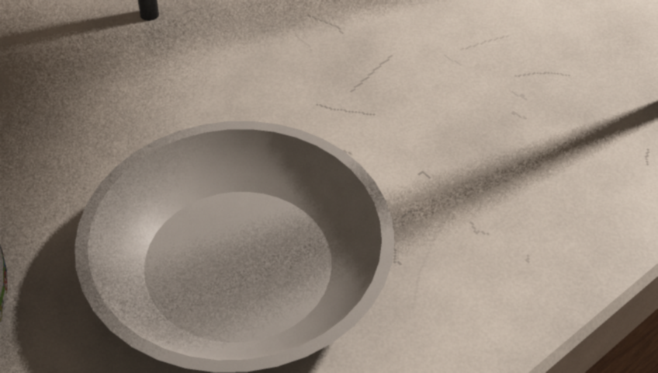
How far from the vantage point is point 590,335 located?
0.233 meters

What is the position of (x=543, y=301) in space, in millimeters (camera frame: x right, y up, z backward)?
(53, -28, -235)

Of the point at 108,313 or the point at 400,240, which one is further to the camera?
the point at 400,240

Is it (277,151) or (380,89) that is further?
(380,89)

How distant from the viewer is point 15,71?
28.5 centimetres

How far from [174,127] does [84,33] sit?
0.169 ft

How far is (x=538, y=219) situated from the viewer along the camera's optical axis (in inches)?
9.95

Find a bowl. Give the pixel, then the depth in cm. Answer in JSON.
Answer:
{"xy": [234, 246], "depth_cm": 23.9}

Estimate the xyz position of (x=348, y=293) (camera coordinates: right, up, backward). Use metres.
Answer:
(0.005, -0.025, -0.225)

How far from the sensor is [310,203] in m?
0.247

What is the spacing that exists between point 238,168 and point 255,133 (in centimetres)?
1.0

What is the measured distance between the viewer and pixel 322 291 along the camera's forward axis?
0.231m

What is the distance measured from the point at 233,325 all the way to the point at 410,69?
10.6 cm

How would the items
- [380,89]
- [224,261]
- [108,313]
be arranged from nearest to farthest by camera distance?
[108,313] < [224,261] < [380,89]

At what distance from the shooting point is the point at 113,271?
0.227m

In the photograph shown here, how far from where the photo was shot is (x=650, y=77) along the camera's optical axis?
0.954 feet

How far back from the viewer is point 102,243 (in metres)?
0.229

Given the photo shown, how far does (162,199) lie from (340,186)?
46 millimetres
